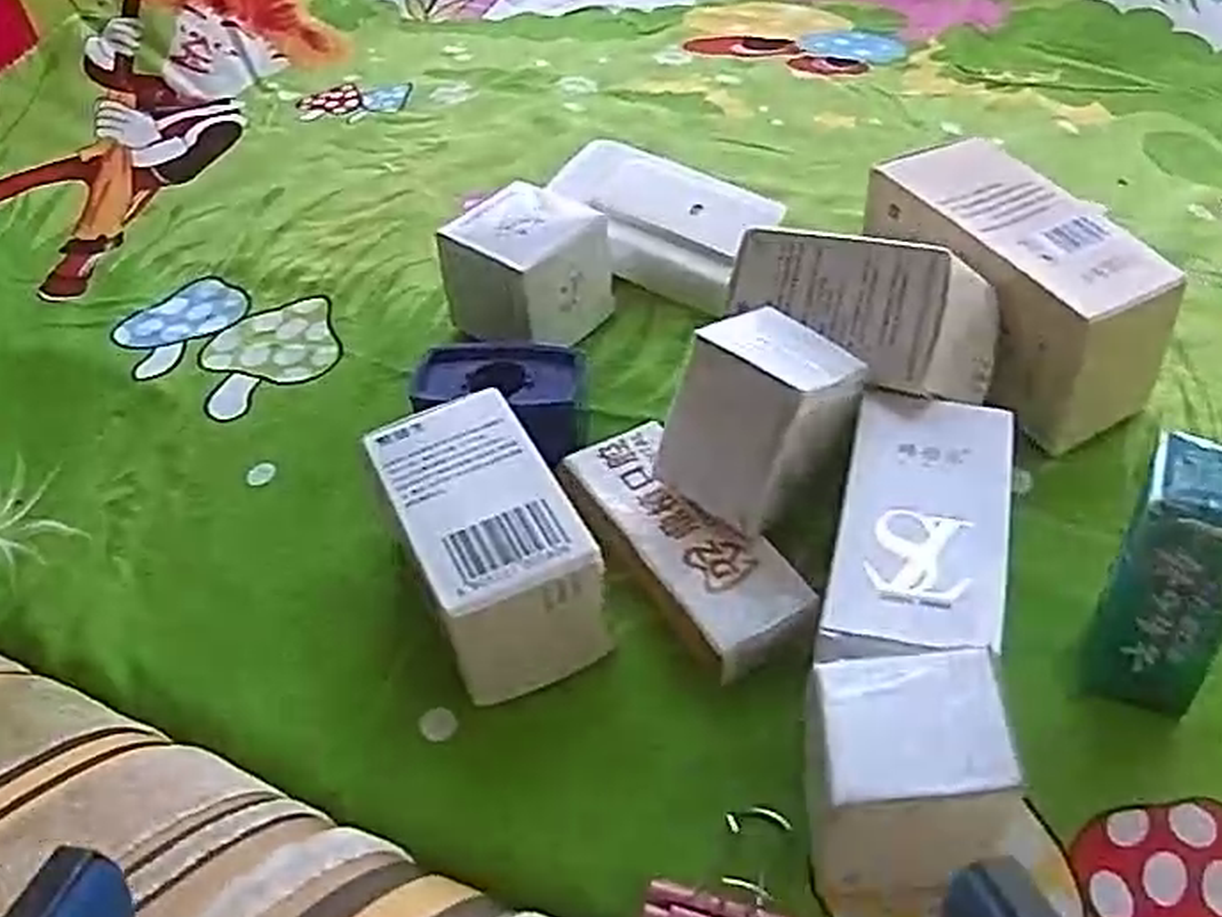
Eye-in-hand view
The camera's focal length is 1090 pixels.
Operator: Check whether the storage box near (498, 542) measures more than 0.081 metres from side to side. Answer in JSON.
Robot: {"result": false}
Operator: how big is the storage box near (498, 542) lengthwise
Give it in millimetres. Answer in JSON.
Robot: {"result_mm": 77}
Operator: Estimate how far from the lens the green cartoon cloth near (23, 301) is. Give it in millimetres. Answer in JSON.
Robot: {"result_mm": 429}
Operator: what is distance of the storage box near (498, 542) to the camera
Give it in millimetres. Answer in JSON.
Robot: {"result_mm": 254}
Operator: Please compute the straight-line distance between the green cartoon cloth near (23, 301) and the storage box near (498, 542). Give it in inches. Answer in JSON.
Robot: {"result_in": 11.7}
